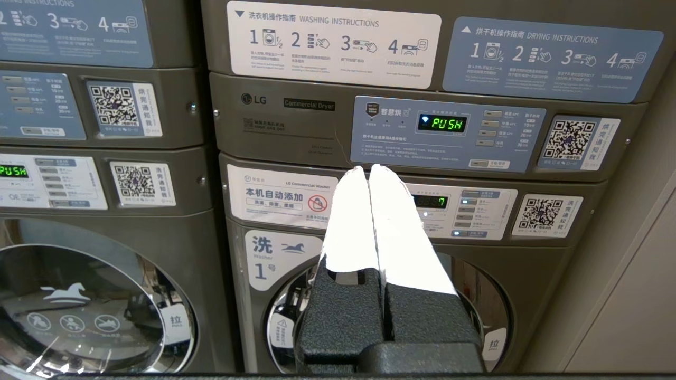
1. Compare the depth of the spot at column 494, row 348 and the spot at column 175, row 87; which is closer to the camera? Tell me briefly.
Closer: the spot at column 175, row 87
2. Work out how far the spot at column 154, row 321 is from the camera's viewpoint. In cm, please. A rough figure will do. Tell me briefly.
Maybe 76 cm.
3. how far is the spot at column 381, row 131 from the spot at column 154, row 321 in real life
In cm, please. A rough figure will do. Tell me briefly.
Best guess: 66 cm.
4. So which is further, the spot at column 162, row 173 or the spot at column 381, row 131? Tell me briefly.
the spot at column 162, row 173
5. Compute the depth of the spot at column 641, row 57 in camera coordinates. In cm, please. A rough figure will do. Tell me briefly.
Somewhere near 47 cm.
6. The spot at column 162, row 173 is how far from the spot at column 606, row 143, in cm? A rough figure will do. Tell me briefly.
72 cm
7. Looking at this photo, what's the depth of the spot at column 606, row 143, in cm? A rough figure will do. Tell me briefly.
The depth is 53 cm.
